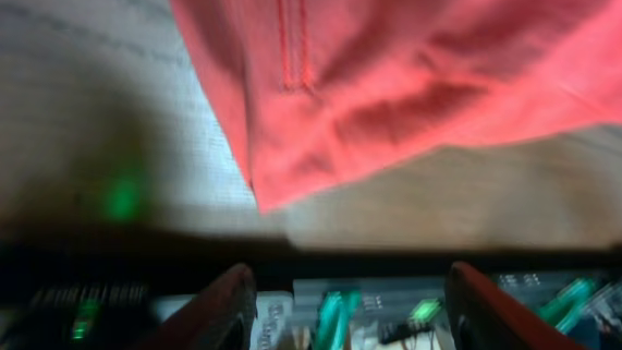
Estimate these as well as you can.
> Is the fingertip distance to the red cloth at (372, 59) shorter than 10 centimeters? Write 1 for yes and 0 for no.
1
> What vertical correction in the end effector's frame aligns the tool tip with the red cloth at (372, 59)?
5.0 centimeters up
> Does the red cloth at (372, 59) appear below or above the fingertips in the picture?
above
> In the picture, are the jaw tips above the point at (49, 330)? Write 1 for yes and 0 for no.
1
